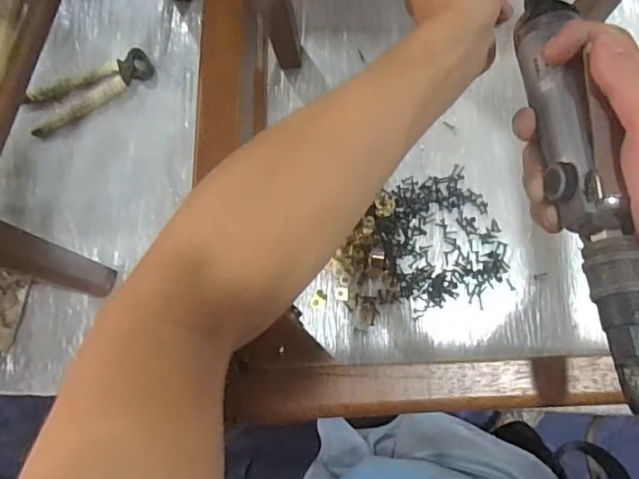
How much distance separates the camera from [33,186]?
807 mm

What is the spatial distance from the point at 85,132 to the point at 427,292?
0.543 meters

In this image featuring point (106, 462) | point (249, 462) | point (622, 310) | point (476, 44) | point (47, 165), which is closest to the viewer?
point (106, 462)

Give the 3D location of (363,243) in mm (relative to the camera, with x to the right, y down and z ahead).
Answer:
(62, 4, 721)

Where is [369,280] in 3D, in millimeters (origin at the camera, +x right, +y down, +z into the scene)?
(69, 55, 726)

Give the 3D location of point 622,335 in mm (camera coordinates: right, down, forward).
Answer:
(132, 42, 227)

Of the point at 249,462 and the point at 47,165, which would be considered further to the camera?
the point at 47,165

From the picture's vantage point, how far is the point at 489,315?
27.57 inches

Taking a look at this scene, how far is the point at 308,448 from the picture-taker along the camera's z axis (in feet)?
1.829

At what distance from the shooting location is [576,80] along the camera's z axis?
0.844ft

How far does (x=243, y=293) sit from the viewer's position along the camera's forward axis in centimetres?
25.7

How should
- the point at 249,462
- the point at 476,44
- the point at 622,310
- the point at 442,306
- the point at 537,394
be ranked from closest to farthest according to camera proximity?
the point at 622,310, the point at 537,394, the point at 476,44, the point at 249,462, the point at 442,306

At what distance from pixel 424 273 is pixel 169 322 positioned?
1.731ft

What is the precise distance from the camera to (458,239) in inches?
28.44

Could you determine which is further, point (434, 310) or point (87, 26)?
point (87, 26)

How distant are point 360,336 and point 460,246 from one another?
0.182 meters

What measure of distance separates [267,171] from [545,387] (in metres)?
0.192

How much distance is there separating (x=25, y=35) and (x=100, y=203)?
0.299 meters

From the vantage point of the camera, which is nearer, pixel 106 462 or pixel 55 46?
pixel 106 462

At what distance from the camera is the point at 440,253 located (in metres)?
0.722

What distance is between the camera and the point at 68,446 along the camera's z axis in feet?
0.679

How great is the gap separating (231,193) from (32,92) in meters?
0.694

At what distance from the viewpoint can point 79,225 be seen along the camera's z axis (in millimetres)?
776
